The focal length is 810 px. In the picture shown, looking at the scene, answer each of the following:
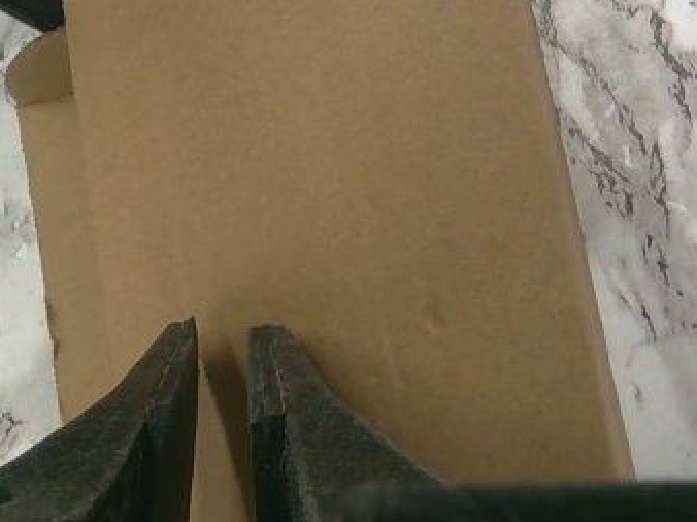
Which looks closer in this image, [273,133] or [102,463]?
[102,463]

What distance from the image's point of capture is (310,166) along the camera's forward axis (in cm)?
15.0

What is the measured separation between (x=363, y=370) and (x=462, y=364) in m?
0.018

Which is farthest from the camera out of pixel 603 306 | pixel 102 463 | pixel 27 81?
pixel 27 81

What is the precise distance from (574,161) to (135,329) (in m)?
0.103

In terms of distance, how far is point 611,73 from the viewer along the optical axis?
0.184 m

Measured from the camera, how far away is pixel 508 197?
139 millimetres

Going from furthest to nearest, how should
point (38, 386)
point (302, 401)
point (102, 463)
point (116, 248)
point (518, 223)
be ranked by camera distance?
point (38, 386)
point (116, 248)
point (518, 223)
point (302, 401)
point (102, 463)

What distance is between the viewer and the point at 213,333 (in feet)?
0.510

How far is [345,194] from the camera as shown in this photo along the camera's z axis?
0.148m

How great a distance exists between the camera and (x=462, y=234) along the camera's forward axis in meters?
0.141

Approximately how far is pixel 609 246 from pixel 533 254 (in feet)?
0.172

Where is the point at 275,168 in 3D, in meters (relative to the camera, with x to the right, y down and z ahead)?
(-0.014, -0.017, 0.152)

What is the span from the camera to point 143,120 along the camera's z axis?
16.0 centimetres

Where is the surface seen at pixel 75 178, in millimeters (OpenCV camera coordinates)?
(-73, -22, 209)

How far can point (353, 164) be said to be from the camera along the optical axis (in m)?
0.147

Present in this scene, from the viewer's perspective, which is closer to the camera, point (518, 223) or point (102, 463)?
point (102, 463)

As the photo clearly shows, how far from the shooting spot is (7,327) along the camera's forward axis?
0.232 meters

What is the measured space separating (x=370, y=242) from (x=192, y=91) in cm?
4.7

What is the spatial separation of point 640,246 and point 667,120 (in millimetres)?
28

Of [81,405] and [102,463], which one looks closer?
[102,463]

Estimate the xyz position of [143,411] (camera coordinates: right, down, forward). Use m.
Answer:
(-0.025, 0.018, 0.098)

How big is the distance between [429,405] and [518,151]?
4.5 cm
